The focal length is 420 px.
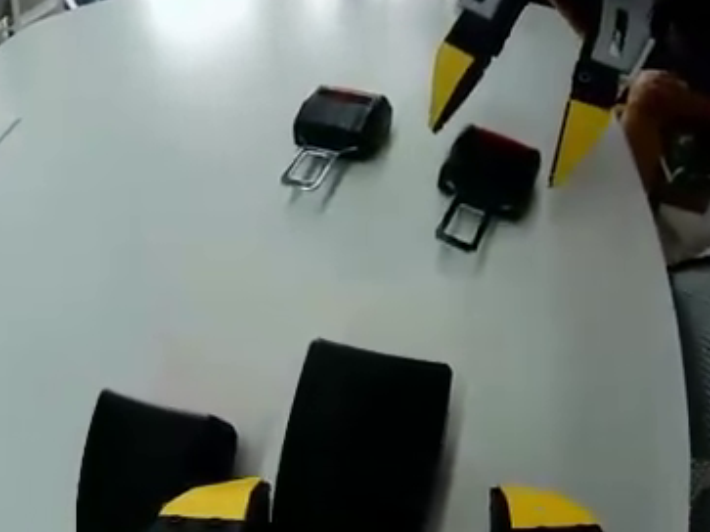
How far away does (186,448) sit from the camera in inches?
4.45

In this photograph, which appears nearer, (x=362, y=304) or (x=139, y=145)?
(x=362, y=304)

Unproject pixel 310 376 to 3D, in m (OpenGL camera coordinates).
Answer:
(-0.014, -0.034, -0.123)

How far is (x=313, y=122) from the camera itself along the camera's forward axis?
228 mm

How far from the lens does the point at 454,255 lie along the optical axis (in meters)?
0.20

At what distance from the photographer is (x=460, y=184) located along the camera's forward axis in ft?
0.69

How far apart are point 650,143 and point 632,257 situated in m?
0.84

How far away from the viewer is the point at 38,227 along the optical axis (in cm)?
20.9

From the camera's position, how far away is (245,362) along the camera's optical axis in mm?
163

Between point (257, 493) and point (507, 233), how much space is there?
0.562 ft

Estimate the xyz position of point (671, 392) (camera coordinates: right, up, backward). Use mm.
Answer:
(153, -59, -151)

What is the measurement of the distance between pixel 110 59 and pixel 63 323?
0.34 meters

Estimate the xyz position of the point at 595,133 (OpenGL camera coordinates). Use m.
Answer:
(0.116, 0.066, -0.171)

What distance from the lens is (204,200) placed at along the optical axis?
8.58 inches

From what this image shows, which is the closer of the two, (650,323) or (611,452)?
(611,452)

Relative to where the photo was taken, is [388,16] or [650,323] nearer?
[650,323]

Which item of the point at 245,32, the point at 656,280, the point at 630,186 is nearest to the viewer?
the point at 656,280

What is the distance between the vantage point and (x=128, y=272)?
188 millimetres

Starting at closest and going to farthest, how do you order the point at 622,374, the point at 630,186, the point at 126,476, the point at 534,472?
the point at 126,476
the point at 534,472
the point at 622,374
the point at 630,186

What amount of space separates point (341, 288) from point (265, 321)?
37mm

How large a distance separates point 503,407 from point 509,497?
6.3 centimetres

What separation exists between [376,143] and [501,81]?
15.4cm

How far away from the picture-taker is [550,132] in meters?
0.27
